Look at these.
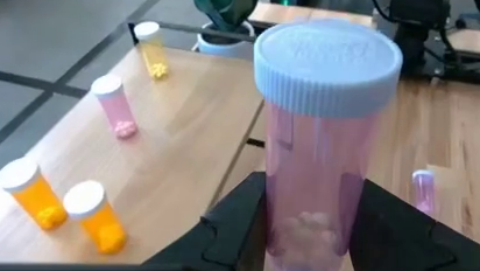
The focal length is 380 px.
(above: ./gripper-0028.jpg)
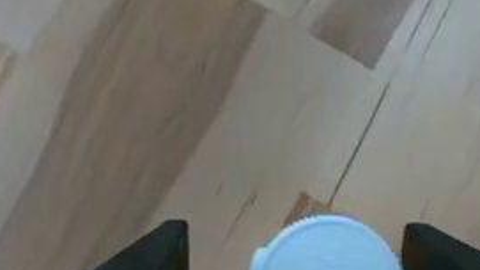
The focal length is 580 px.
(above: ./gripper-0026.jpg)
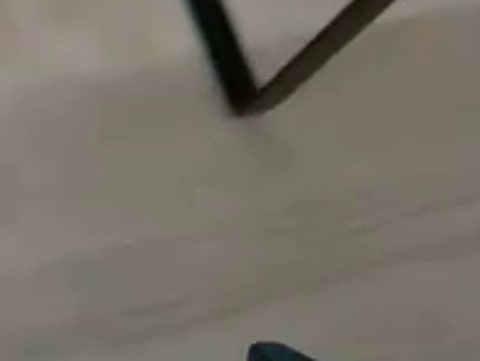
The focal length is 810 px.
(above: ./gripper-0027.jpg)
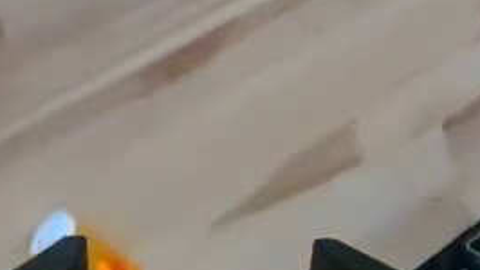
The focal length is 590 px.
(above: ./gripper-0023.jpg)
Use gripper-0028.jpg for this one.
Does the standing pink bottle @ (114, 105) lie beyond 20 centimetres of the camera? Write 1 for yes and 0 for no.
1
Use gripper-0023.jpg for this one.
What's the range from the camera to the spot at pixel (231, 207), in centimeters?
36.9 centimetres
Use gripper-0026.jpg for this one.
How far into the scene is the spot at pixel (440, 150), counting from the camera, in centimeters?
17.5 centimetres
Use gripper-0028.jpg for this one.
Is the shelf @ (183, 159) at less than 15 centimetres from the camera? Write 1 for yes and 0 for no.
0
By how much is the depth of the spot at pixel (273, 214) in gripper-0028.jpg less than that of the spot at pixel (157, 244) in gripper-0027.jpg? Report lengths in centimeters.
12.0 centimetres
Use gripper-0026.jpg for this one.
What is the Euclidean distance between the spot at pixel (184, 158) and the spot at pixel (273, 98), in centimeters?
3.3 centimetres
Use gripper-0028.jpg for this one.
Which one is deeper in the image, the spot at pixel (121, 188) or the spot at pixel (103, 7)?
the spot at pixel (103, 7)
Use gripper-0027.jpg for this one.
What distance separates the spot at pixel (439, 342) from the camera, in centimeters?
24.2 centimetres
